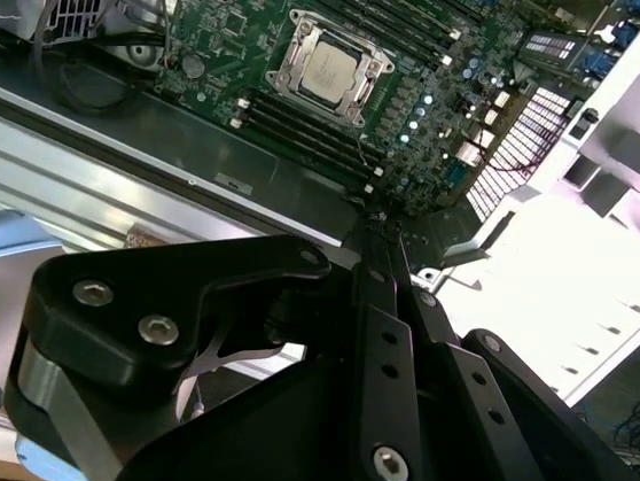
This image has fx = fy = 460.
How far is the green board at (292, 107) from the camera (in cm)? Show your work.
Physical span ~ 28.1 cm
Edge pixels: (187, 107), (484, 107)
Span in pixels = 484 - 187 = 297 px
Distance from the camera = focal length * physical span / span in pixels = 460 * 28.1 / 297 = 43.5 cm
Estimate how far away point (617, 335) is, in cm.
59.1
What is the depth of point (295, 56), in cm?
40.3
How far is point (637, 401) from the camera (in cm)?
178.9
